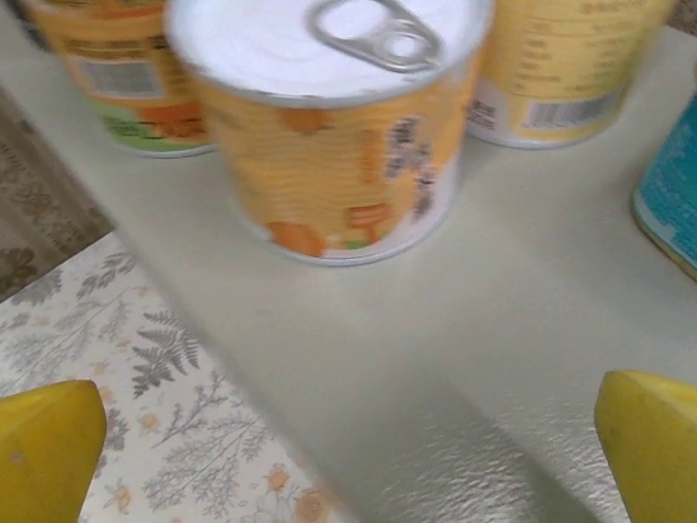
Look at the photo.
how far till the fingertips are even with the yellow can at pixel (329, 104) 2.7cm
Which way should you move, and how far in each direction, so you point directly at the yellow can at pixel (329, 104)? left: 0.4cm, up: 5.0cm
